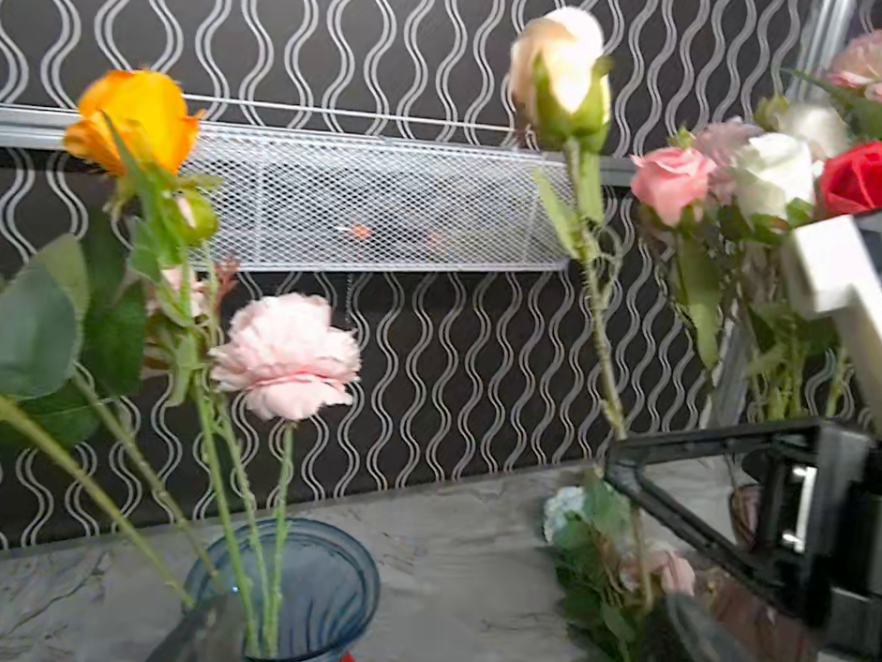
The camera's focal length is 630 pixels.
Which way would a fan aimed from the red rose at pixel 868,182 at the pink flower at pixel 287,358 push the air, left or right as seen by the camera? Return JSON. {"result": "left"}
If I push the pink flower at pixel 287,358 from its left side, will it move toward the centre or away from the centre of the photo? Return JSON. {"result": "toward the centre"}
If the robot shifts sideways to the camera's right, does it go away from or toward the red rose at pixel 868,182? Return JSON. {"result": "toward"}
